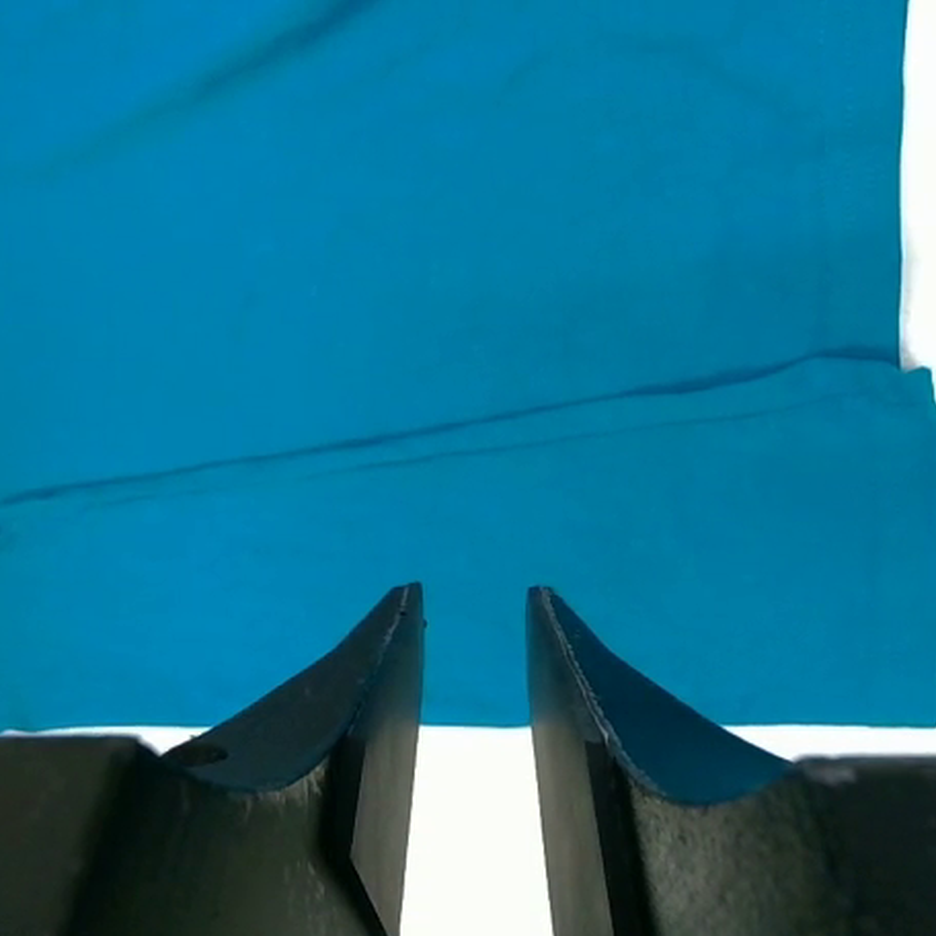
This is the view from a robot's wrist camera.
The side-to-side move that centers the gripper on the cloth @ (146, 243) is 11.7 cm left.
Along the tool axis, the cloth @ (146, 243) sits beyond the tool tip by 17.0 cm.
